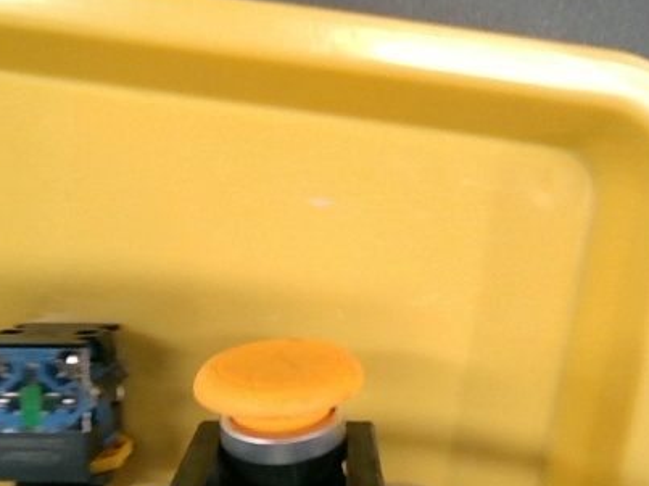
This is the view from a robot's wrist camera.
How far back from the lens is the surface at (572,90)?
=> 6.4 inches
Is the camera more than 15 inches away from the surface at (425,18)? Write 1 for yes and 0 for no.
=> 0
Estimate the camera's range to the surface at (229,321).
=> 7.7 inches
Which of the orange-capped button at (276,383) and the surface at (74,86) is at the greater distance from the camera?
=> the surface at (74,86)
